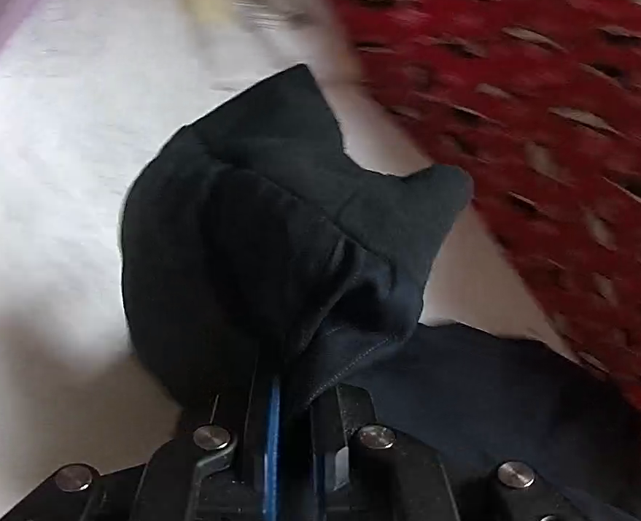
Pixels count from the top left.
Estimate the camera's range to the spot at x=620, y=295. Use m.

0.415 m

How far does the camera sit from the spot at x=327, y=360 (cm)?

10.9 cm

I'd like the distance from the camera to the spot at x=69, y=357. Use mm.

216 mm

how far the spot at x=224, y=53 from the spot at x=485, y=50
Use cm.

22.6 cm

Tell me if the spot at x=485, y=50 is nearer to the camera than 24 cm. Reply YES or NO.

NO

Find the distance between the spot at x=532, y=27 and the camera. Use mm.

310 mm

